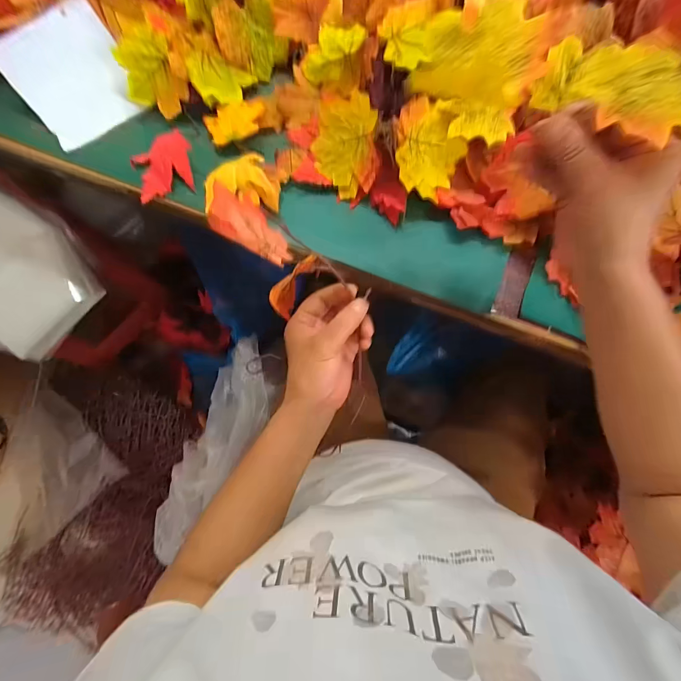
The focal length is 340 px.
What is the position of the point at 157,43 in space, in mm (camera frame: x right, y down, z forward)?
(-223, -363, 414)

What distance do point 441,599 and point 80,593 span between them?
1.23 metres

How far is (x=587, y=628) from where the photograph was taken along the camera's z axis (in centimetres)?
19.3

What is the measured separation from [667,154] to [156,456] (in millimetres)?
1144

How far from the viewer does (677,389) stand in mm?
249

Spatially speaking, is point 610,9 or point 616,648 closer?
point 616,648

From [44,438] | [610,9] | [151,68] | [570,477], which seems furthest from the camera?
[44,438]

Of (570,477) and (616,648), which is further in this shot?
(570,477)

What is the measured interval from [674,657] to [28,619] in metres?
1.47

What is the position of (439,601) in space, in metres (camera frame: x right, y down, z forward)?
(0.066, 0.174, 0.226)

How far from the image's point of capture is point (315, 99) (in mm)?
425

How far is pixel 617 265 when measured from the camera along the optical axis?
9.21 inches

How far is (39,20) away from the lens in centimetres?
42.3

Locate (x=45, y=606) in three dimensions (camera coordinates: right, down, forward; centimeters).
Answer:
(-85.2, 77.0, 97.9)

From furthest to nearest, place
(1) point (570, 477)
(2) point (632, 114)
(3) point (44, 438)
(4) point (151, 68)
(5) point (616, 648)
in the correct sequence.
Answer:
1. (3) point (44, 438)
2. (1) point (570, 477)
3. (4) point (151, 68)
4. (2) point (632, 114)
5. (5) point (616, 648)

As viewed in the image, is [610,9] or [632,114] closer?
[632,114]

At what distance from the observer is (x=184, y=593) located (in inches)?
11.46

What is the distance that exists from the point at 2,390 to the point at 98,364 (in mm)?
251

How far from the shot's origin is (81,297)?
0.70 meters

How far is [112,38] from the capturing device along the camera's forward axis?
1.480ft

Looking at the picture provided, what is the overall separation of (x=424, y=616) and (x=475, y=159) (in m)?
0.45

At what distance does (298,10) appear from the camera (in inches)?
16.96

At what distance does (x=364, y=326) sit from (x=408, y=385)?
0.45m
